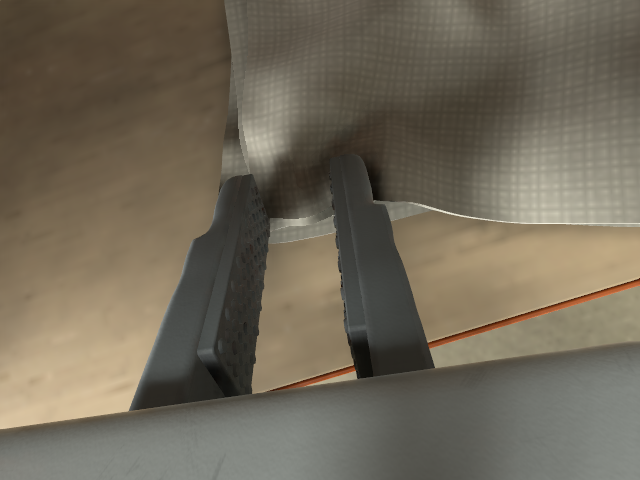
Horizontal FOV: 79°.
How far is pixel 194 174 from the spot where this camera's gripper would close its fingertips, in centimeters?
4.1

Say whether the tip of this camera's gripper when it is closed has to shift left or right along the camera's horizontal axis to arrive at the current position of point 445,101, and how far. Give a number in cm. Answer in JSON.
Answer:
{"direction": "right", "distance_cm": 5.3}

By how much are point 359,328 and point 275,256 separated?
3.01 inches

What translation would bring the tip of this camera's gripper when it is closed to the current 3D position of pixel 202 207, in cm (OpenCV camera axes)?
(-3.7, 1.2, 0.4)

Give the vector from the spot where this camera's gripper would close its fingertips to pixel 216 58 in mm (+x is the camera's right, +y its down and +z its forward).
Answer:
(-34, -48, 11)

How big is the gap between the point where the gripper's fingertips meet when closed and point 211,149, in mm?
37

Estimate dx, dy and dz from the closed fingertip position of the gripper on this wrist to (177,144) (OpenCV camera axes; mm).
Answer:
(-48, -13, 9)

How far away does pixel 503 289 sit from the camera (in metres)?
0.131

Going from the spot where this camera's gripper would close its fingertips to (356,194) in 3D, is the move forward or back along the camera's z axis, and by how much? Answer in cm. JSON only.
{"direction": "back", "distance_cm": 4.0}

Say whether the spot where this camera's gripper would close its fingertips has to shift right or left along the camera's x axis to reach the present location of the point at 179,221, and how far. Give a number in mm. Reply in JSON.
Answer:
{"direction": "left", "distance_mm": 46}

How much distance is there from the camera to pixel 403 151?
0.425 feet

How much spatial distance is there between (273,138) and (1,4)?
0.492 feet

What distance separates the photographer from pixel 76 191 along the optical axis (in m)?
0.155

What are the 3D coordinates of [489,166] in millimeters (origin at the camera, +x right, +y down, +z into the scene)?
(58, -25, 131)

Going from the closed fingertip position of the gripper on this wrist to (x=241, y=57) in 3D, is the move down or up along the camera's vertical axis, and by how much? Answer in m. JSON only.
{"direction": "up", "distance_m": 0.045}

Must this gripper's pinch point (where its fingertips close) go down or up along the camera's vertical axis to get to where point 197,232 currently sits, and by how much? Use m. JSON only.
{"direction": "down", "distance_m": 0.022}

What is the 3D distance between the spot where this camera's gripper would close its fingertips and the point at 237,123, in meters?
0.031

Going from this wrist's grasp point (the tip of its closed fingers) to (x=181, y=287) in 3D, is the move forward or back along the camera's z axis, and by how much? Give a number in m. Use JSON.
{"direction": "back", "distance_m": 0.056}

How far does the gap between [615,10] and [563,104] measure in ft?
0.103

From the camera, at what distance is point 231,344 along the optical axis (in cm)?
8.2
